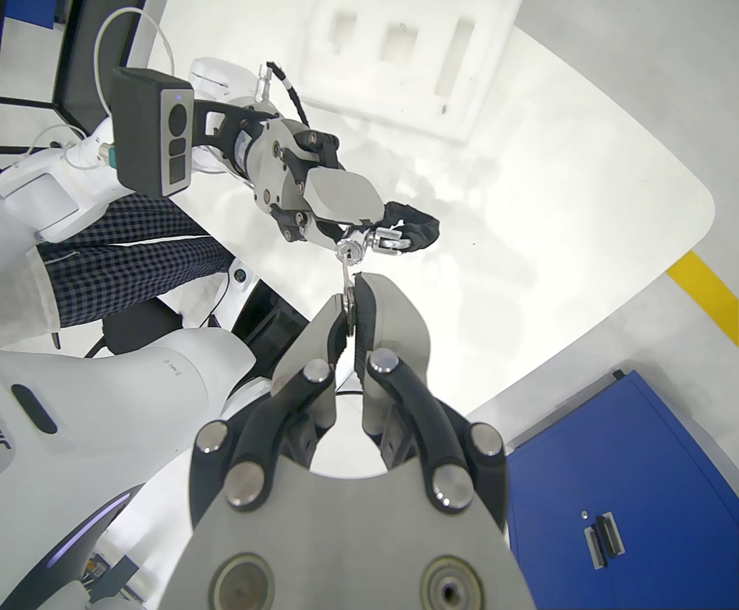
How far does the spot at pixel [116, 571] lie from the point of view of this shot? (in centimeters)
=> 281.6 cm.
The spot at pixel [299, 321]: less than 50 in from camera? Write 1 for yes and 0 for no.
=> 1
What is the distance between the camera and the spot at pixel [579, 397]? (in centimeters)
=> Looks like 108.5 cm.
